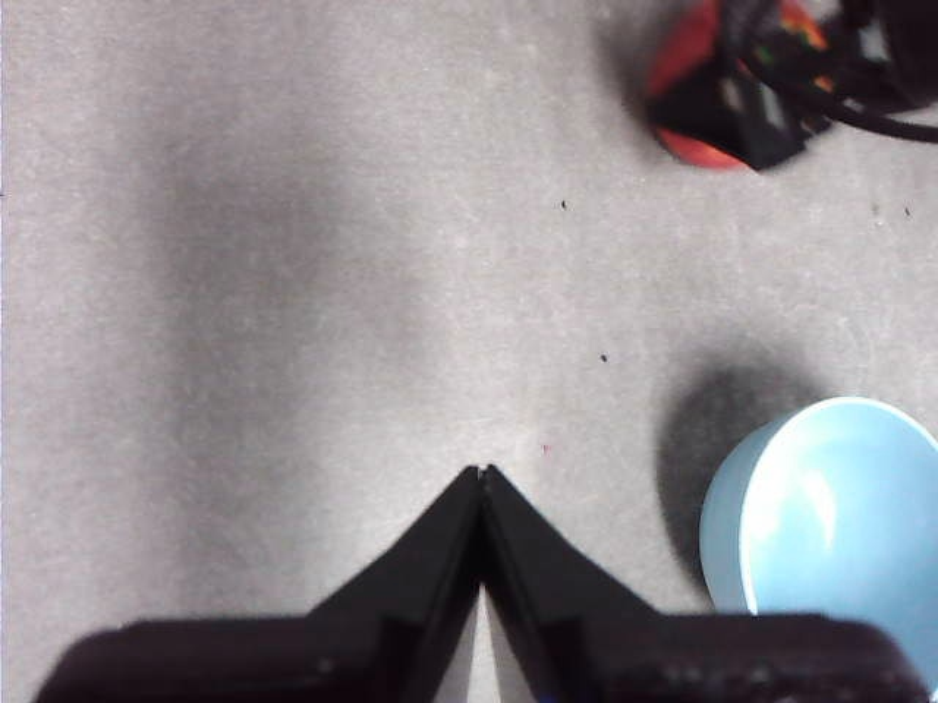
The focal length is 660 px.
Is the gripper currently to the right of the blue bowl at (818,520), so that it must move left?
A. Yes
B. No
B
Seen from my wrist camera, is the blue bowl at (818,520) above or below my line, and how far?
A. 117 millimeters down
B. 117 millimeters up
A
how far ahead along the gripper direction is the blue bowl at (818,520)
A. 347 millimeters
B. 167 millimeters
B
